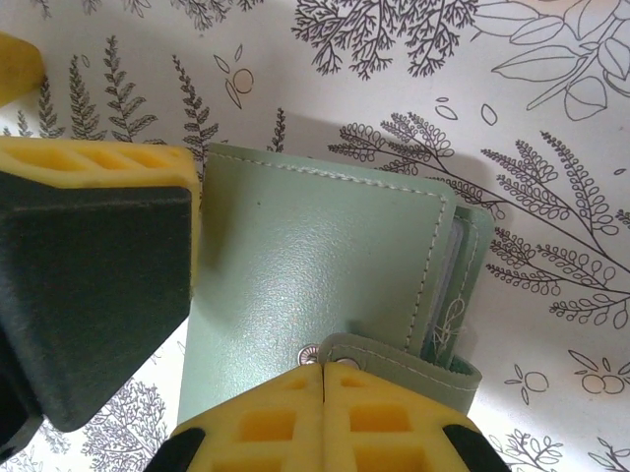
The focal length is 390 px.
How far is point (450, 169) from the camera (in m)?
0.101
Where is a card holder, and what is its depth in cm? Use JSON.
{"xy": [322, 255], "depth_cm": 9.8}
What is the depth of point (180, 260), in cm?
8.9
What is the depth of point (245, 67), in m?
0.118
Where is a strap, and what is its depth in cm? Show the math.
Position in the image: (451, 387)
Endpoints: (327, 337), (475, 390)
Size in pixels = sqrt((475 - 327)^2 + (390 - 337)^2) = 157 px
Real size ≈ 3.7 cm
Distance from the camera = focal length * real size / size in pixels = 390 * 3.7 / 157 = 9.2 cm
